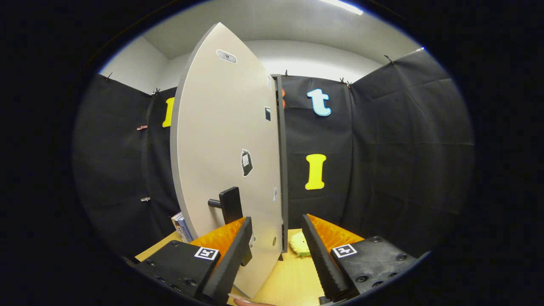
Q1. Give the depth of the point at x=392, y=127 relative to the camera. In millimetres, please. Roughly is fine.
A1. 622 millimetres

Q2. Let me check the distance from the point at x=288, y=132 to the point at x=392, y=127. In millimetres, please. Roughly is fine.
A2. 752 millimetres

Q3. Depth reading at the point at x=367, y=72? In millimetres, please. Roughly is fine.
A3. 1033 millimetres

Q4. the depth at the point at x=328, y=198? In millimetres, please. Roughly is fine.
A4. 1079 millimetres

